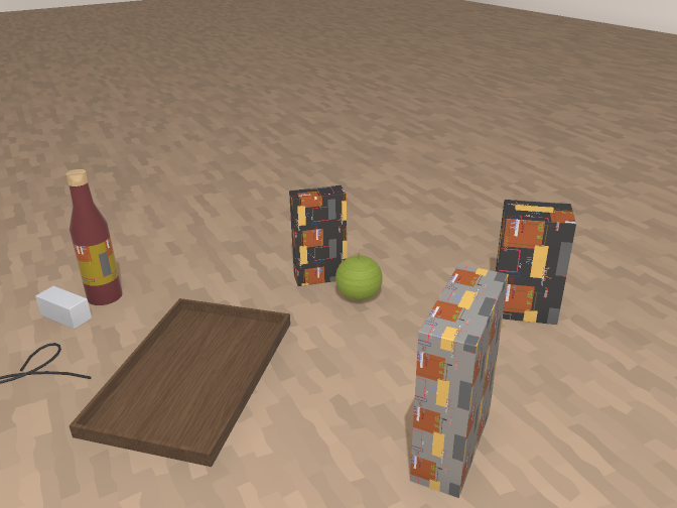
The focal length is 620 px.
(1) Which is nearer in depth, pixel column 324, row 114 or the box located at column 455, row 377?
Solution: box located at column 455, row 377
(2) the depth at pixel column 441, row 308 in m? Digits only.
Solution: 0.654
(3) Identify whichever of pixel column 546, row 400 and pixel column 321, row 210 lies farther from the camera.
Solution: pixel column 321, row 210
(4) How far from the camera would you say the tray located at column 184, row 382 is in m? Digits only.
Solution: 0.875
(5) what depth is the bottle located at column 92, row 244 at
Answer in m. Digits only.
Solution: 1.000
